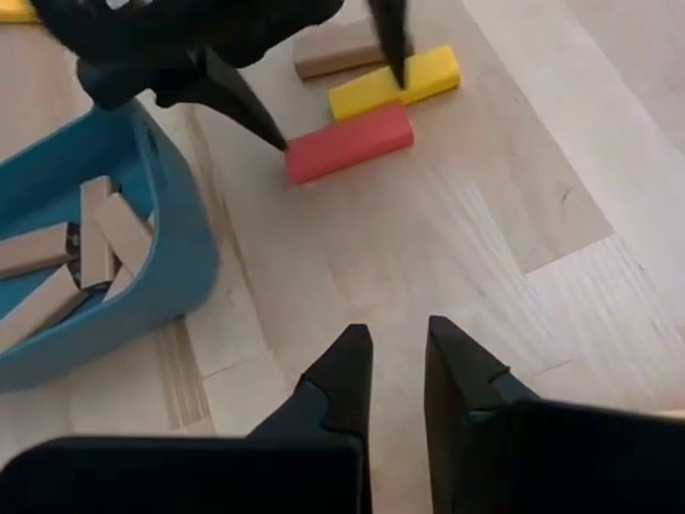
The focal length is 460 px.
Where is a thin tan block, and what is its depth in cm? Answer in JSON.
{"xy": [56, 297], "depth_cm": 29.1}
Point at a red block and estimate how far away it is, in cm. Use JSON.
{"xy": [357, 140], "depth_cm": 26.5}
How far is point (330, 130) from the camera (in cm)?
27.1
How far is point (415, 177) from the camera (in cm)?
26.4
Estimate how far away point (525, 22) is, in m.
0.270
